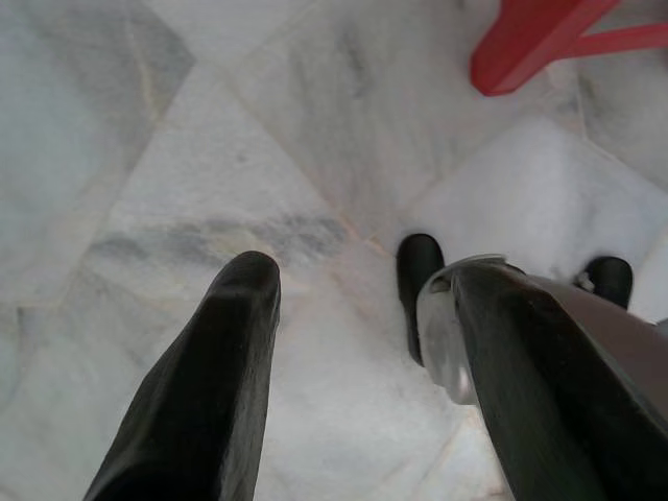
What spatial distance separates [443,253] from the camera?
0.628 m

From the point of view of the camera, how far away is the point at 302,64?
0.614 metres

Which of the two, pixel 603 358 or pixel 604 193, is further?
pixel 604 193

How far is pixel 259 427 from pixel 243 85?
0.613 metres

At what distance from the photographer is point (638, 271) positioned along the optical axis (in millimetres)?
624

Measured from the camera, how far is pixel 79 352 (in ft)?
2.180

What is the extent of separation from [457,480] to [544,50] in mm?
609

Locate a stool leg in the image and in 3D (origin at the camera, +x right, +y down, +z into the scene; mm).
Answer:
(532,42), at (217, -232, 475)

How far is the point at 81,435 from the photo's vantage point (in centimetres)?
67.7

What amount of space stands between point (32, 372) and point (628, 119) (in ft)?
3.244

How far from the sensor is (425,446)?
0.647m

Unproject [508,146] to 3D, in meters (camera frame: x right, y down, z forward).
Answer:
(0.245, -0.147, 0.615)

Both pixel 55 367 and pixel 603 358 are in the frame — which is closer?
pixel 603 358

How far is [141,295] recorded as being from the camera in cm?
65.2

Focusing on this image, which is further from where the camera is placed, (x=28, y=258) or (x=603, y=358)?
(x=28, y=258)

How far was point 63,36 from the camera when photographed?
62.0 centimetres

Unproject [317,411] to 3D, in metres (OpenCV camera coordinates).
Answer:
(-0.034, 0.252, 0.651)

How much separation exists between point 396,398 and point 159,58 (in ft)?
2.022
